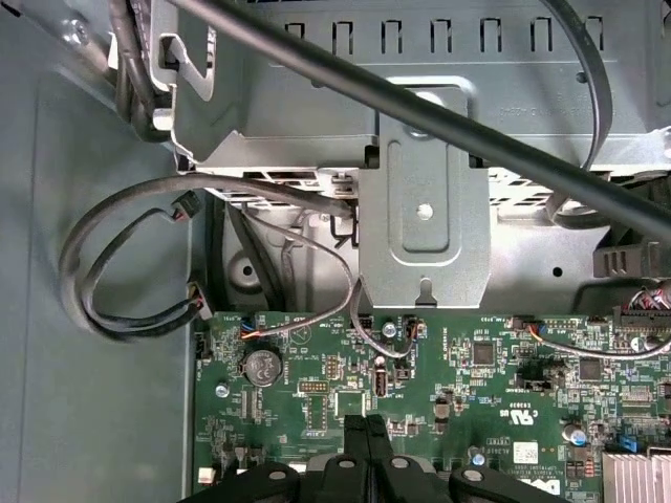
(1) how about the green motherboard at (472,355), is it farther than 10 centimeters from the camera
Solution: yes
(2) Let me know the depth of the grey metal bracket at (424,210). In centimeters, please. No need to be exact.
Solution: 15 centimeters
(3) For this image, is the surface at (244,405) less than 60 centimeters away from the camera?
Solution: yes
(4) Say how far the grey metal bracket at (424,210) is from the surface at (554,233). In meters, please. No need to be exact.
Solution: 0.13 meters
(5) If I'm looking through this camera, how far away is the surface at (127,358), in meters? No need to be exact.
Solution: 0.17 meters
